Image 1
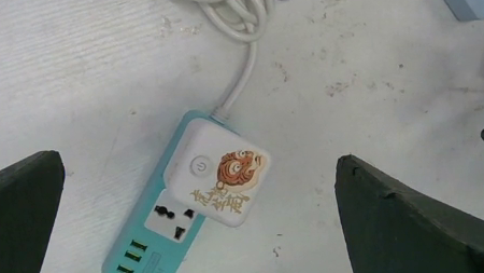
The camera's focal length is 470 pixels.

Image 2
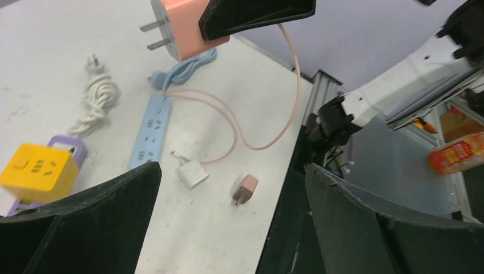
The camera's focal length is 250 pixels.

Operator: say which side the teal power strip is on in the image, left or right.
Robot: left
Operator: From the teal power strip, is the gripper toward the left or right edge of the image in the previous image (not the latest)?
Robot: right
